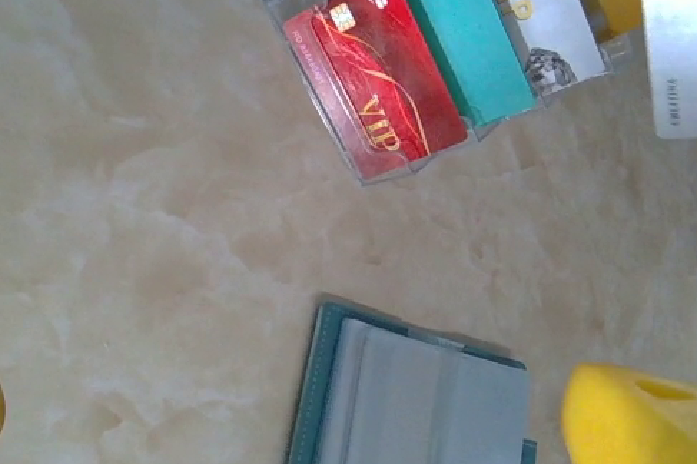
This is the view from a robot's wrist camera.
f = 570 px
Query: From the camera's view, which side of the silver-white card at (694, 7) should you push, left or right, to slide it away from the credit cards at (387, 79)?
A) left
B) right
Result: A)
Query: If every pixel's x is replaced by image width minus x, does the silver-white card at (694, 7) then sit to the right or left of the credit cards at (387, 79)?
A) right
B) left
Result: B)
